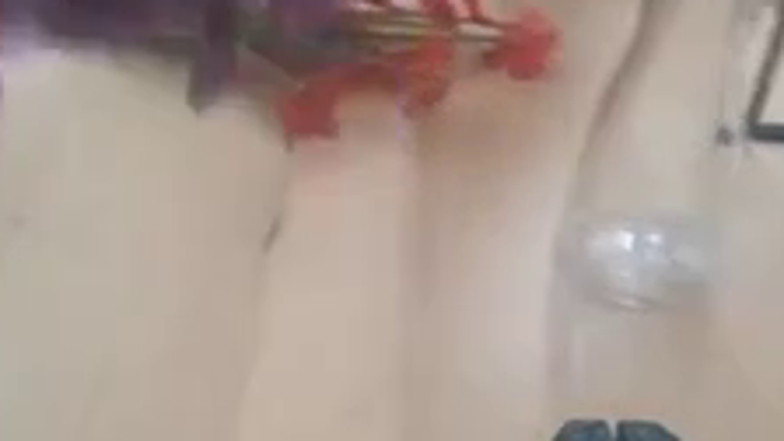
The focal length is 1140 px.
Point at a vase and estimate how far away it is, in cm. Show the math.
Pixel: (635, 250)
Edges: (614, 72), (744, 103)
Apparent size = √((744 − 614)² + (103 − 72)²) = 134 px
Actual size ≈ 4.6 cm
Depth = focal length × actual size / apparent size = 1140 × 4.6 / 134 = 39.1 cm
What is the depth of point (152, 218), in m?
0.408
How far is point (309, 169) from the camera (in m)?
0.443
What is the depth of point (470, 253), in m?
0.417
